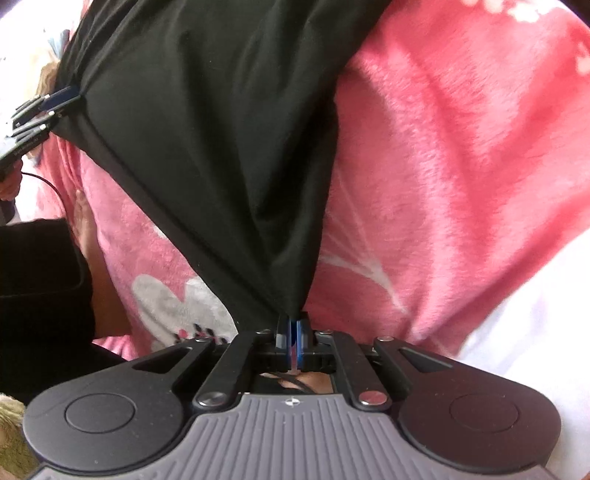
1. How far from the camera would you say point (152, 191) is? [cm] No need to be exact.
17 cm
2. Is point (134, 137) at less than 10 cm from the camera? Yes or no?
No
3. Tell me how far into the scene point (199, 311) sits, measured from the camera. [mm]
193 mm
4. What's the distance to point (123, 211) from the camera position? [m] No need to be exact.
0.20 m
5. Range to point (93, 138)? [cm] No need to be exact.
18 cm
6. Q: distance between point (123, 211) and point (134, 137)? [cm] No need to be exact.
7 cm
